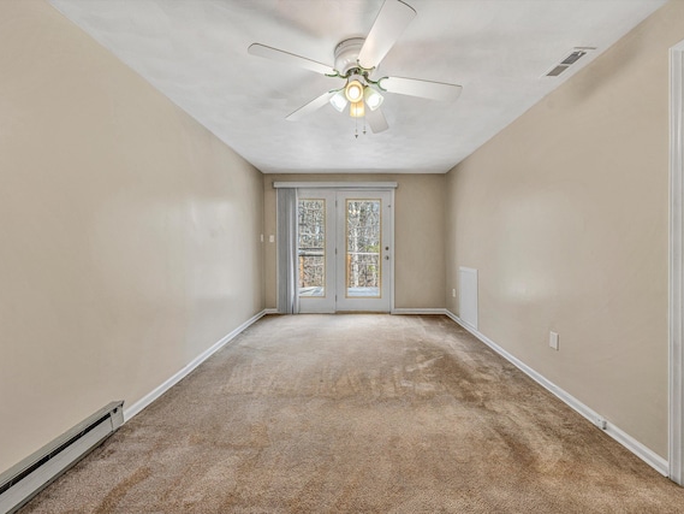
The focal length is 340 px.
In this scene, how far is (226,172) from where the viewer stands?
4.01 meters

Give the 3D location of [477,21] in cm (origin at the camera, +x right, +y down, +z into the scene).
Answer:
(72, -125, 178)

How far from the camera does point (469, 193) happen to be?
4486 millimetres

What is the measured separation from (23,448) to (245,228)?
3.40m

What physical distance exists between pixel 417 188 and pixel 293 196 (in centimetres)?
204

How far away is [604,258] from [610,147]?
66 cm

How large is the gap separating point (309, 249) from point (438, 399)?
3624 mm

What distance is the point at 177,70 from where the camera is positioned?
2305 mm

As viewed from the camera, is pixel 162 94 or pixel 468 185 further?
pixel 468 185

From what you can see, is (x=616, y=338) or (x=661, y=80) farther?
(x=616, y=338)

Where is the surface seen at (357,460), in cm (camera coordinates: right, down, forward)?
(8, 108, 179)

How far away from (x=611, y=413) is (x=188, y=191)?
353 cm

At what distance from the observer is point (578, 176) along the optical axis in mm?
2270

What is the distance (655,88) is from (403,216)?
3.94 meters

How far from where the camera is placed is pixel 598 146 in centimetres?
209

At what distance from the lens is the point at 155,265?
8.50 ft

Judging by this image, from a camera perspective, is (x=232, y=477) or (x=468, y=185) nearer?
(x=232, y=477)

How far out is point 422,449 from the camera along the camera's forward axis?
1878 millimetres

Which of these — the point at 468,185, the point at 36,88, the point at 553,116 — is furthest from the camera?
the point at 468,185

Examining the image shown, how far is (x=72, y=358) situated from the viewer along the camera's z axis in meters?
1.84

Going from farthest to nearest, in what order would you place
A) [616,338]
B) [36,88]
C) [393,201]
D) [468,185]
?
[393,201]
[468,185]
[616,338]
[36,88]

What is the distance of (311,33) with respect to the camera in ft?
6.16

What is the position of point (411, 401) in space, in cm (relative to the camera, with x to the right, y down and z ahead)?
(51, 106, 247)
